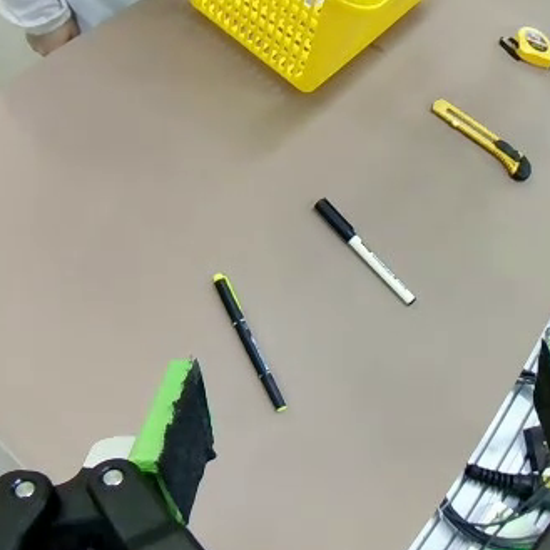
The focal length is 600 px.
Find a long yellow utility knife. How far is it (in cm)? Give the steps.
Location: (519, 169)
Edge pixels: (439, 100), (528, 175)
Apparent span = √((528 − 439)² + (175 − 100)²) = 116 px
True span ≈ 14.4 cm
Depth = focal length × true span ÷ apparent span = 600 × 14.4 ÷ 116 = 74.5 cm
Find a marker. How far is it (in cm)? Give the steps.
Location: (325, 211)
Edge pixels: (317, 201), (413, 300)
Apparent span = √((413 − 317)² + (300 − 201)²) = 138 px
True span ≈ 13.7 cm
Depth = focal length × true span ÷ apparent span = 600 × 13.7 ÷ 138 = 59.6 cm
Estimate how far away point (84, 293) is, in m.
0.497
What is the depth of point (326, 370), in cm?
53.4
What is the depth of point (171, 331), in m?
0.508
